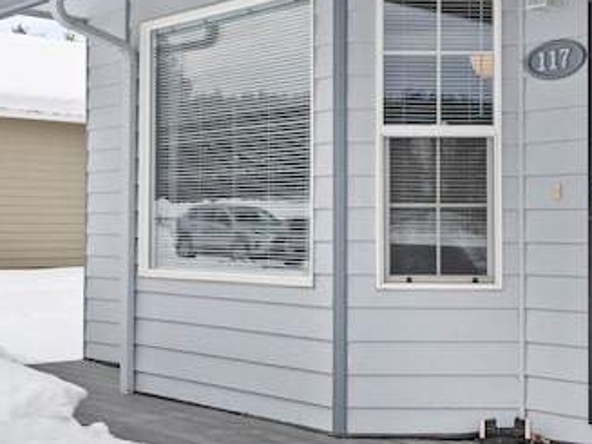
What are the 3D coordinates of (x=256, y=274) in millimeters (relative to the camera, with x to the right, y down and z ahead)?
(-202, 266, 5017)

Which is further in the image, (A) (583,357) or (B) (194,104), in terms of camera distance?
(B) (194,104)

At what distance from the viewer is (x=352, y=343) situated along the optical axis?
4484 millimetres

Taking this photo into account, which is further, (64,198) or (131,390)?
(64,198)

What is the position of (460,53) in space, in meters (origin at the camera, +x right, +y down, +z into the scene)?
(0.75, -0.76, 4.42)

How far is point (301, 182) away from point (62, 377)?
7.65 feet

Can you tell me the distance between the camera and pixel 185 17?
5.43 metres

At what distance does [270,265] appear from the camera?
4.95 m

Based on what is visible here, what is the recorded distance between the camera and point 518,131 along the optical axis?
4.33 metres

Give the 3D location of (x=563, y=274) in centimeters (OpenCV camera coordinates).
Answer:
(116, 23, 423)

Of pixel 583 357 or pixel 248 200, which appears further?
pixel 248 200

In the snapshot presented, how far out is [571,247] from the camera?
166 inches

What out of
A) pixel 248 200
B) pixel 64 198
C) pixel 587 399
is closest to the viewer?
pixel 587 399

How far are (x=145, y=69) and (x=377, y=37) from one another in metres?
1.76

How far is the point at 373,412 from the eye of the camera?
4.45 meters

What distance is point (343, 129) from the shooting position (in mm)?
4492

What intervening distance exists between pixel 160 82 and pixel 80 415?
192 centimetres

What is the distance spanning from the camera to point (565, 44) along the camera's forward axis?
166 inches

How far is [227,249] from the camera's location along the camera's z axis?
206 inches

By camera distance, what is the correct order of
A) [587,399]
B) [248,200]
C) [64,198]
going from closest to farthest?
1. [587,399]
2. [248,200]
3. [64,198]

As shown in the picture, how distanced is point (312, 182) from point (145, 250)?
4.73 ft

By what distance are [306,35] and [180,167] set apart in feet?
4.02

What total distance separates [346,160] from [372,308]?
0.69m
